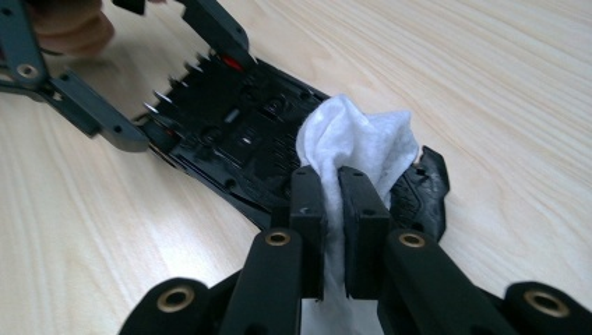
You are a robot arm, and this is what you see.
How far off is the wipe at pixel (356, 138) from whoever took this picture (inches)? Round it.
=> Approximately 4in.
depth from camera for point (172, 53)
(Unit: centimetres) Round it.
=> Close to 23cm.
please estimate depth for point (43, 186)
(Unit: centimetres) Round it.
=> Point (43, 186) sits about 17cm away.
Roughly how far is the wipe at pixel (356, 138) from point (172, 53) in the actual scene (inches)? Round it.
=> They're about 7in apart.
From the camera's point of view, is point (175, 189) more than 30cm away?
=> No.
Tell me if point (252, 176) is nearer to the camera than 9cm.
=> No.
